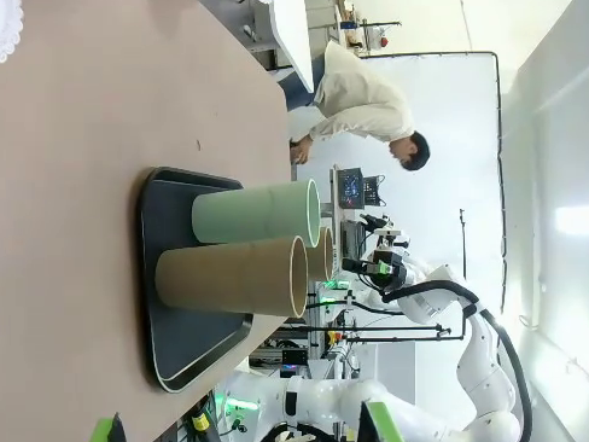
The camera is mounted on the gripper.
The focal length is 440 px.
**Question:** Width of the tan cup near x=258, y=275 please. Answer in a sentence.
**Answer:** The real-world width of the tan cup near x=258, y=275 is close to 69 millimetres.

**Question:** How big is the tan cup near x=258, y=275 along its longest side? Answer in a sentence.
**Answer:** The longest side of the tan cup near x=258, y=275 is approximately 170 millimetres.

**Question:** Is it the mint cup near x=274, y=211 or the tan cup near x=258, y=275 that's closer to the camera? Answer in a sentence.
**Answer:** Measured from the camera, the closer of the mint cup near x=274, y=211 and the tan cup near x=258, y=275 is the tan cup.

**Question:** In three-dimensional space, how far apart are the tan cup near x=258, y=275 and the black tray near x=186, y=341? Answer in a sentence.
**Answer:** distance from the tan cup near x=258, y=275 to the black tray near x=186, y=341 is roughly 166 millimetres

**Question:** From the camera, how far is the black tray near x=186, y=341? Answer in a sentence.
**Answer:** The estimated depth of the black tray near x=186, y=341 from the camera is 541 millimetres.

